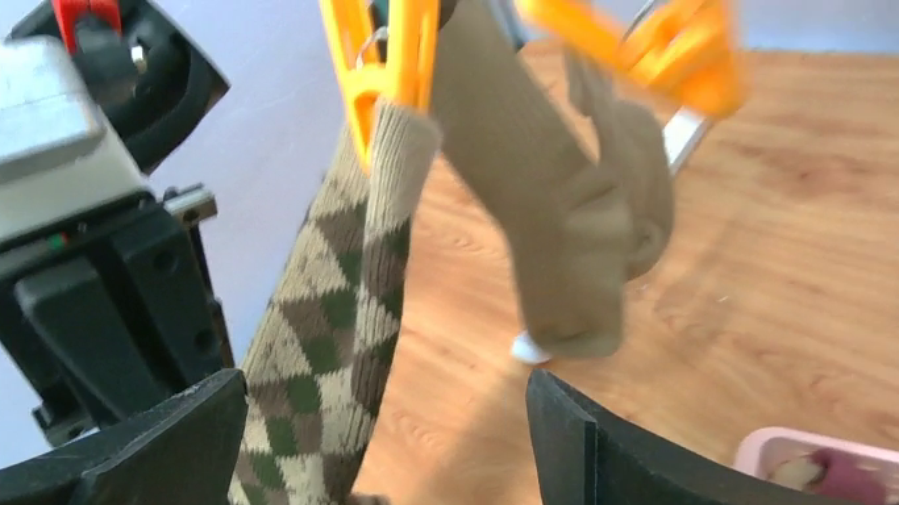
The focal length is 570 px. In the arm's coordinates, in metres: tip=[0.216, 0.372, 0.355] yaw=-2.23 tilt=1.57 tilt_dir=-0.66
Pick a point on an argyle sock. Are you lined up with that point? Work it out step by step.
Argyle sock: at (315, 382)
Going straight down, the gripper lands at: (384, 386)
Error right in the image ~ -0.025 m
Error up in the image ~ 0.011 m
Image right, in the arm's axes = (cos(yaw), sin(yaw)) = (cos(-2.23), sin(-2.23)) = (-0.612, -0.790)
Image up, in the arm's axes = (-sin(yaw), cos(yaw)) = (0.790, -0.612)
Move = error right * image right + error up * image up = -0.025 * (-0.612, -0.790) + 0.011 * (0.790, -0.612) = (0.024, 0.013) m
Target = tip + move = (0.216, 0.372) + (0.024, 0.013) = (0.240, 0.385) m
Length of the move = sqrt(0.024**2 + 0.013**2) = 0.027 m
Lined up (within 0.02 m)? 0.027 >= 0.02, so no
